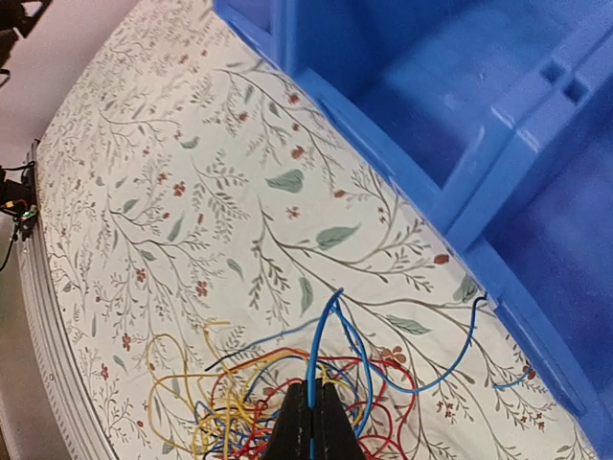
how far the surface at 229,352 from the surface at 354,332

Approximately 10.3 cm

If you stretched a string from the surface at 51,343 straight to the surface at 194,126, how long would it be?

Approximately 39.0 cm

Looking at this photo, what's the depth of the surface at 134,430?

Approximately 26.2 cm

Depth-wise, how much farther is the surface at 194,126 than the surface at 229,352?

Approximately 8.0 cm

